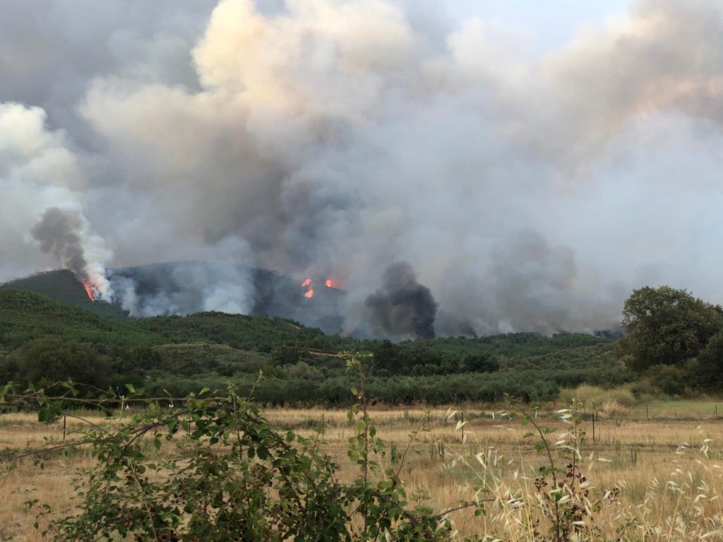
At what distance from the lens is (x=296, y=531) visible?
3.07 meters

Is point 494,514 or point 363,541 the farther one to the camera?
point 494,514

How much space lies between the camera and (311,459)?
123 inches

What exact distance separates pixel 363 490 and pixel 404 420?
29.8 m

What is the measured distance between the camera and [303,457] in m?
3.09

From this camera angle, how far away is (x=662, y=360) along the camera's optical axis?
187ft

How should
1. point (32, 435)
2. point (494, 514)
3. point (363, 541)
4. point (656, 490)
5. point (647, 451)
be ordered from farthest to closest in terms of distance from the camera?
point (32, 435) > point (647, 451) > point (656, 490) > point (494, 514) > point (363, 541)

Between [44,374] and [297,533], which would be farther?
[44,374]

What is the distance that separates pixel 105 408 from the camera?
3.08 m

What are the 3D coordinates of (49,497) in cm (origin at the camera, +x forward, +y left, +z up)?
(1117, 694, -504)

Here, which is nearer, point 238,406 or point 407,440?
point 238,406

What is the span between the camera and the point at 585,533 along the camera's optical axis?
3508mm

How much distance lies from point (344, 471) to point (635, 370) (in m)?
54.5

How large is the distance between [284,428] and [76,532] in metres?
1.40

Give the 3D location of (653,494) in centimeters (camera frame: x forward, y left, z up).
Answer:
(454, -263, -201)

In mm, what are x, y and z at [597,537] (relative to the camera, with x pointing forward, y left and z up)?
(4016, -1885, -2128)

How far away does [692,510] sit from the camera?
7879 mm

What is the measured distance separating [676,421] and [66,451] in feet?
118

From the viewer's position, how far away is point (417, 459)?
15.9 meters

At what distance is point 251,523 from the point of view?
2863 millimetres

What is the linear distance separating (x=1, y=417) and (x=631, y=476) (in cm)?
3693

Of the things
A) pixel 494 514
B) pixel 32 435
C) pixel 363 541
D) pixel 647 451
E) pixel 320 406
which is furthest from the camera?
pixel 320 406

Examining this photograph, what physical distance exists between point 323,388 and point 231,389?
49251 mm
